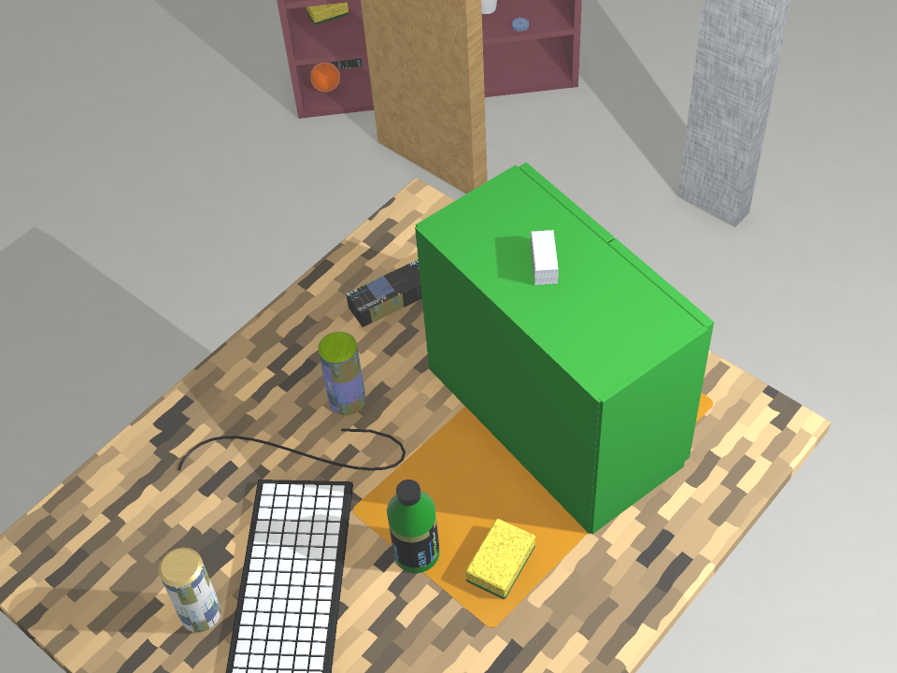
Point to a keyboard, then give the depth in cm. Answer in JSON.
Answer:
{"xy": [291, 578], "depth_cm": 170.7}

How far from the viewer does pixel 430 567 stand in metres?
1.722

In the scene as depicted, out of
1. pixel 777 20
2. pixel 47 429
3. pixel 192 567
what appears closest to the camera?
pixel 192 567

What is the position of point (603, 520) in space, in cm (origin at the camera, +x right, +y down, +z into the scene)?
(20.3, 24.1, 173.5)

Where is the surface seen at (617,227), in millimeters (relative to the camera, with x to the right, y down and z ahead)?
(403, -260, 3163)

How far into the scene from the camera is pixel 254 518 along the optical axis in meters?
1.767

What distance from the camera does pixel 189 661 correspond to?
5.450ft

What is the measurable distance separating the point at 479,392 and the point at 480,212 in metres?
0.258

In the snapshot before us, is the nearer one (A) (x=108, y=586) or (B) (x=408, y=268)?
(A) (x=108, y=586)

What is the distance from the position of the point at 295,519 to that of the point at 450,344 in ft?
1.027

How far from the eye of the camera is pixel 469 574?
168.7 cm

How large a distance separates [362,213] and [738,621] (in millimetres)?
1337

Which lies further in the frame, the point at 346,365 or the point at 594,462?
the point at 346,365

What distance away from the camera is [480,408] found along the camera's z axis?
1832 mm

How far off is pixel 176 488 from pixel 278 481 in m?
0.145

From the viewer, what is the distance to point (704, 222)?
3.159 metres

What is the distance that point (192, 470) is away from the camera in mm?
1834

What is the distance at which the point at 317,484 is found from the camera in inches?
70.64
